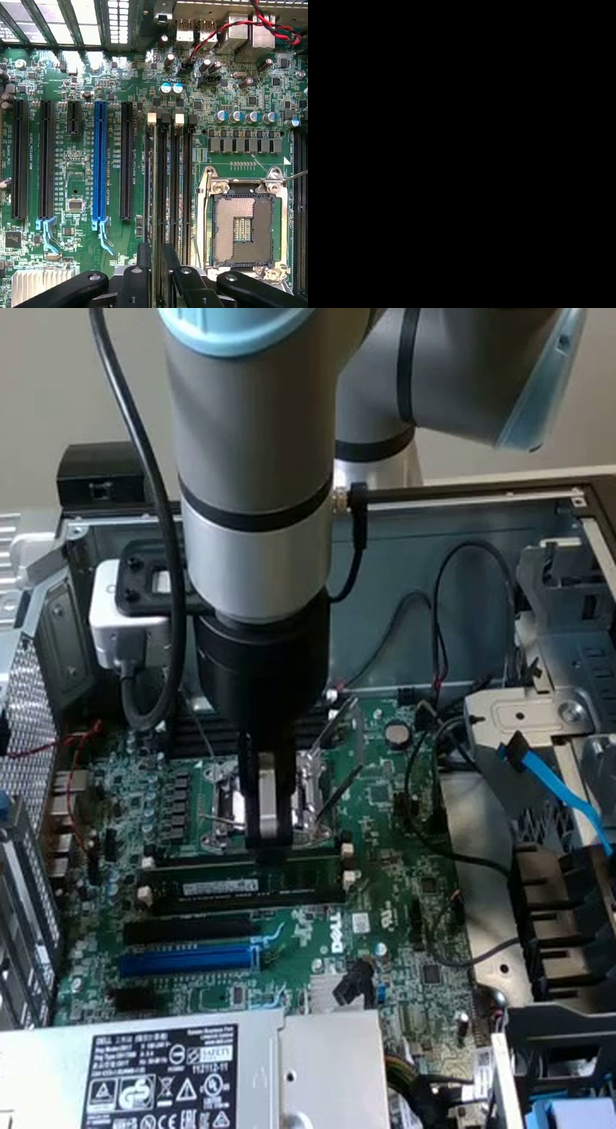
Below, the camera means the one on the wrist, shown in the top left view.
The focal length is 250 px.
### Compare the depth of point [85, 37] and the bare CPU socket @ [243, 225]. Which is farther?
The bare CPU socket @ [243, 225].

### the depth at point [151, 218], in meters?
Roughly 0.202 meters.

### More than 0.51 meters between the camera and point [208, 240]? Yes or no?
No.

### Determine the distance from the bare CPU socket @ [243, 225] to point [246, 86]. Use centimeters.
Roughly 11.3 centimeters.

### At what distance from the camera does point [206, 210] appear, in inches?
Roughly 7.9 inches.

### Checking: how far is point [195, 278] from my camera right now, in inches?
Roughly 3.7 inches.

